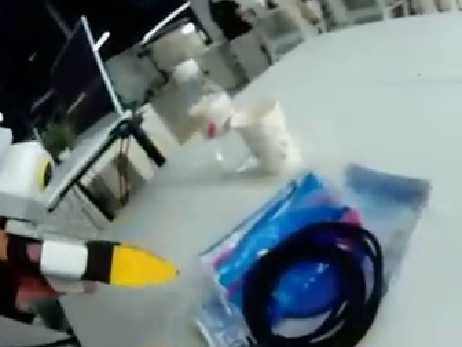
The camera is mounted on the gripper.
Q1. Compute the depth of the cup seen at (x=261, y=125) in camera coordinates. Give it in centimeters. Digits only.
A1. 32.3

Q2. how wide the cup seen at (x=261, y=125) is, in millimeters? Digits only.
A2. 52

